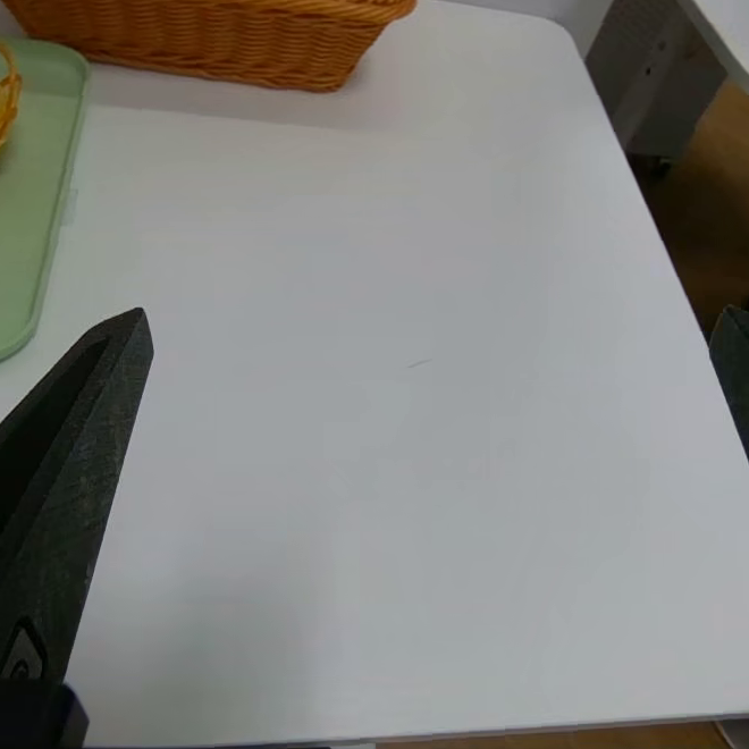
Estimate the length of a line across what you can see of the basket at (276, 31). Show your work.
True span ≈ 24.3 cm
Edges: (18, 20), (392, 20)
Span in the image = 392 − 18 = 374 px
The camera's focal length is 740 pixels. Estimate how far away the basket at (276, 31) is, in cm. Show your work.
Depth = focal length × true span ÷ span in the image = 740 × 24.3 ÷ 374 = 48.1 cm
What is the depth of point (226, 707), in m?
0.29
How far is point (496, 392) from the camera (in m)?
0.42
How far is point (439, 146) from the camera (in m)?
0.54
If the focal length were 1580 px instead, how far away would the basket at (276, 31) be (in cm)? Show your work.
Depth = focal length × true span ÷ span in the image = 1580 × 24.3 ÷ 374 = 102.7 cm
